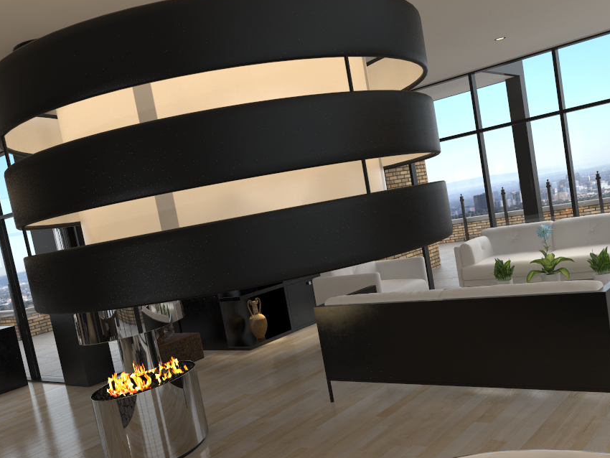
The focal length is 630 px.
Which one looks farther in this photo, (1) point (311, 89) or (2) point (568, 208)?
(2) point (568, 208)

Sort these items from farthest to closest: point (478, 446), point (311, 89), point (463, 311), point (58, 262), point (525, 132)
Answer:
point (525, 132) → point (463, 311) → point (478, 446) → point (311, 89) → point (58, 262)

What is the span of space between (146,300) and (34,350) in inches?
308

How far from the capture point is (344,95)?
24.0 inches

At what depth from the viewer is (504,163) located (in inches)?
307

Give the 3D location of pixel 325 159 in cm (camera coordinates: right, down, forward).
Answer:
(2, -6, 59)

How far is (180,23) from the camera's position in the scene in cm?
57

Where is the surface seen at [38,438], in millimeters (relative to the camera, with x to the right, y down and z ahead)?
(-2237, 1750, 5143)

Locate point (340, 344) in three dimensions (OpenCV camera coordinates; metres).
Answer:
(0.26, 0.85, 4.61)

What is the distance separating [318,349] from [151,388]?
2.90 meters

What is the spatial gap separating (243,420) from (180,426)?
71cm

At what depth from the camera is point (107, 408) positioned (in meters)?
3.86

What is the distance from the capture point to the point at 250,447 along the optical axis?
13.4ft

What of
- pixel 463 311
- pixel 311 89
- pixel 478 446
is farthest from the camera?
pixel 463 311

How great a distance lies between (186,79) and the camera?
64 cm

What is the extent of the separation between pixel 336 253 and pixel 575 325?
3.37m

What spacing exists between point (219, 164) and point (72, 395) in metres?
6.64

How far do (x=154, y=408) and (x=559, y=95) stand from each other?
224 inches

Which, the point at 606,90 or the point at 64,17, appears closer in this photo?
the point at 64,17

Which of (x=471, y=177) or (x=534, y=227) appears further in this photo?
(x=471, y=177)

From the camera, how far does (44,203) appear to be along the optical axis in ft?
2.05

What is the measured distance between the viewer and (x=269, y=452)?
3.93 metres

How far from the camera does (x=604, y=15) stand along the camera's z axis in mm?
6130
